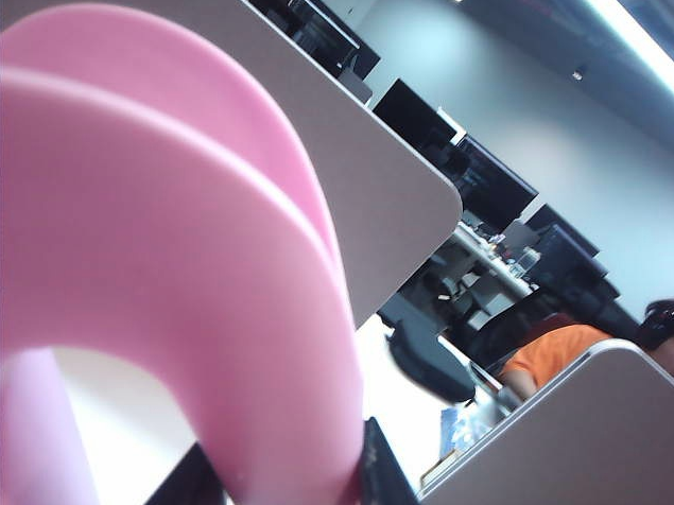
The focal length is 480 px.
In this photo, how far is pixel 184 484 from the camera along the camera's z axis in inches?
3.09

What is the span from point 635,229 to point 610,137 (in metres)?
0.888

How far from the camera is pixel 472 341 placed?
2665mm

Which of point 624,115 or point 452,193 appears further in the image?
point 624,115

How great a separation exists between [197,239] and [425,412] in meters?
0.884

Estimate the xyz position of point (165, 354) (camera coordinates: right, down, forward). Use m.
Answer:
(-0.027, 0.016, 0.077)

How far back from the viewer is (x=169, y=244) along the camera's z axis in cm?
6.8

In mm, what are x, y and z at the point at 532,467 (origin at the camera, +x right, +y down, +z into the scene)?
(213, 234, 526)

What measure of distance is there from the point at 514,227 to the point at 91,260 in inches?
147.06

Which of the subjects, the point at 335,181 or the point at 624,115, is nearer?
the point at 335,181

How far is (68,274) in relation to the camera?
2.72 inches

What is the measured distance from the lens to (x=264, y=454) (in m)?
0.083

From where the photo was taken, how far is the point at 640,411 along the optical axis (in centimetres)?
48.6

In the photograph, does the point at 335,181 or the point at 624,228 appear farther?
the point at 624,228

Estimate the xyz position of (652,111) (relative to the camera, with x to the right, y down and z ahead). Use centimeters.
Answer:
(287.8, -128.5, 438.4)

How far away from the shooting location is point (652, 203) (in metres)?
4.385

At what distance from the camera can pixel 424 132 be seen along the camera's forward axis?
2871 mm

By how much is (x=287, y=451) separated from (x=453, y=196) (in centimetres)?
38.3

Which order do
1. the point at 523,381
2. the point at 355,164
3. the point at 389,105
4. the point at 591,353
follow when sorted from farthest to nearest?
the point at 389,105 → the point at 523,381 → the point at 591,353 → the point at 355,164

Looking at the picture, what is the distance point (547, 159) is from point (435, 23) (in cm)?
180.4

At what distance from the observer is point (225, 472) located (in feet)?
0.275

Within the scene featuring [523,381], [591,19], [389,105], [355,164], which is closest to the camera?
[355,164]

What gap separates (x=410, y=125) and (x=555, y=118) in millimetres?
2465
